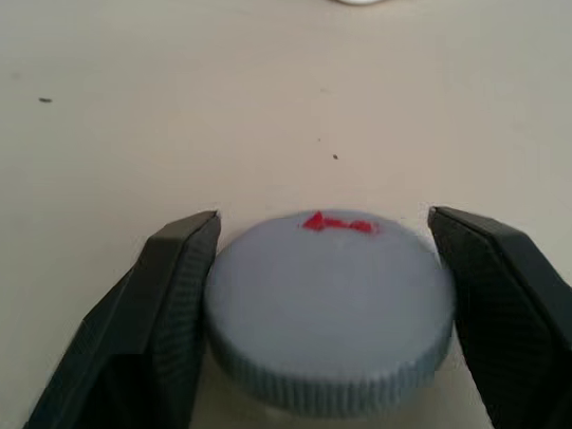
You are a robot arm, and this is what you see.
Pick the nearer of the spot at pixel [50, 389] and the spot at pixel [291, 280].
the spot at pixel [50, 389]
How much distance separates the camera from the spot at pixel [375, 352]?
67 millimeters
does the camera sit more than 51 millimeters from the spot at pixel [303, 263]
yes
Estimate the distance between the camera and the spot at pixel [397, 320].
72 millimeters
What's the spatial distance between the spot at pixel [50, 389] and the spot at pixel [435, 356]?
59 millimeters
